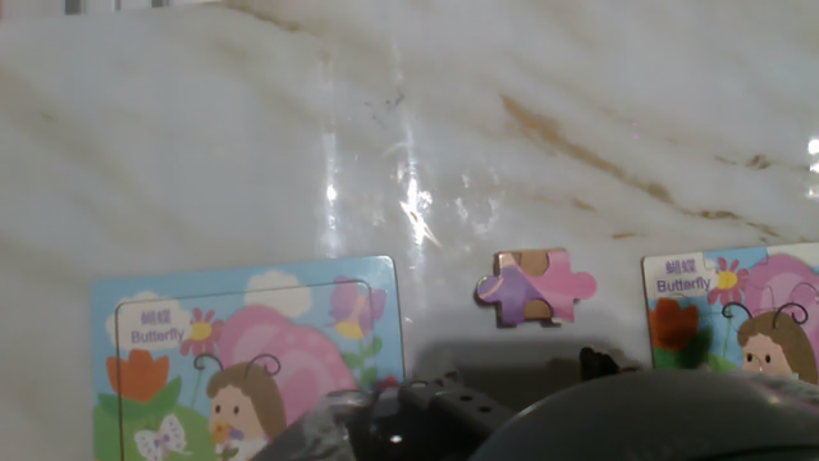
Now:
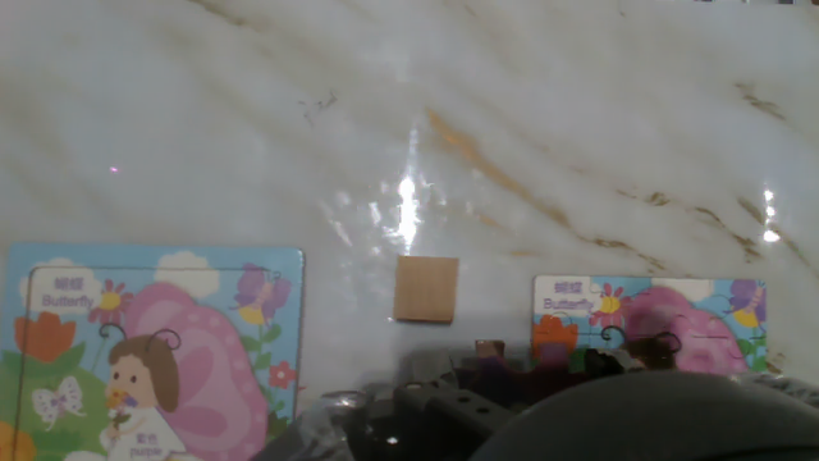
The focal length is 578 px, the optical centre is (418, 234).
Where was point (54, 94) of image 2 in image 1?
[119, 125]
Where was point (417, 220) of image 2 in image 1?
[507, 213]
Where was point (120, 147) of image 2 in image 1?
[194, 172]
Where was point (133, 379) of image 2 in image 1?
[236, 410]
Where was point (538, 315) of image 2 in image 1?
[652, 300]
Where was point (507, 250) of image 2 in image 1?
[607, 233]
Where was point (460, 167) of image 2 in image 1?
[545, 151]
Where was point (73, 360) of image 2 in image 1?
[171, 397]
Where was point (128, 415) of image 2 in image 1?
[236, 449]
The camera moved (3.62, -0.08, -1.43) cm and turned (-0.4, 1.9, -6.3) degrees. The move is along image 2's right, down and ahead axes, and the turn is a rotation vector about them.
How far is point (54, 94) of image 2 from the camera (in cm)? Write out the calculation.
In image 1: (119, 125)
Lens distortion: small
With the camera's turn undone = (119, 125) rotated by (0.4, -1.9, 6.3) degrees = (108, 85)
Disparity in x = 108 - 54 = 54 px
Pixels from centre = 108 - 418 = -310 px
Depth = (focal length * move right - pixels from centre * move ahead) / disparity = (578 * 3.62 - (-310) * (-1.43)) / 54 = (2092.36 - 443.3) / 54 = 1649.06 / 54 = 30.5 cm
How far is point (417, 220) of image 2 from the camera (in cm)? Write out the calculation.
In image 1: (507, 213)
Lens distortion: small
With the camera's turn undone = (507, 213) rotated by (0.4, -1.9, 6.3) degrees = (490, 218)
Disparity in x = 490 - 417 = 73 px
Pixels from centre = 490 - 418 = 72 px
Depth = (focal length * move right - pixels from centre * move ahead) / disparity = (578 * 3.62 - 72 * (-1.43)) / 73 = (2092.36 - (-102.96)) / 73 = 2195.32 / 73 = 30.1 cm
